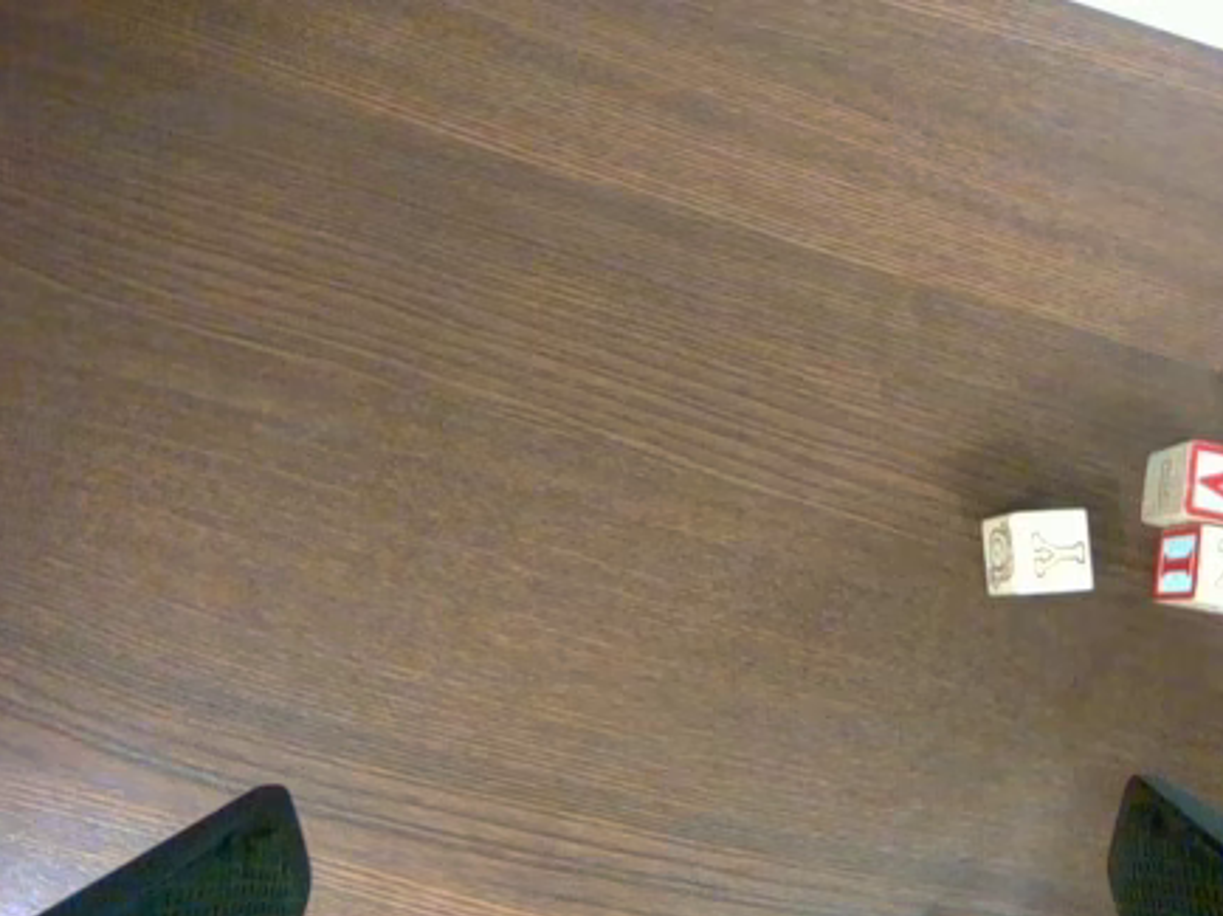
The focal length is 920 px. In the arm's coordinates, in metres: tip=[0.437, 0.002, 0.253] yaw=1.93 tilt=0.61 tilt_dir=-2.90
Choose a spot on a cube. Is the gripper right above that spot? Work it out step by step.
Cube: pixel (1035, 539)
Where the gripper would land: (654, 696)
Offset right in the image ≈ 0.140 m
Offset up in the image ≈ 0.060 m
Image right, in the arm's axes = (cos(yaw), sin(yaw)) = (cos(1.93), sin(1.93)) = (-0.352, 0.936)
Image up, in the arm's axes = (-sin(yaw), cos(yaw)) = (-0.936, -0.352)
Move = offset right * image right + offset up * image up = 0.140 * (-0.352, 0.936) + 0.060 * (-0.936, -0.352) = (-0.105, 0.110) m
New position = tip + move = (0.437, 0.002) + (-0.105, 0.110) = (0.332, 0.112) m
Length of the move = sqrt((-0.105)^2 + 0.110^2) = 0.152 m
Lined up (within 0.02 m)? 0.152 >= 0.02, so no
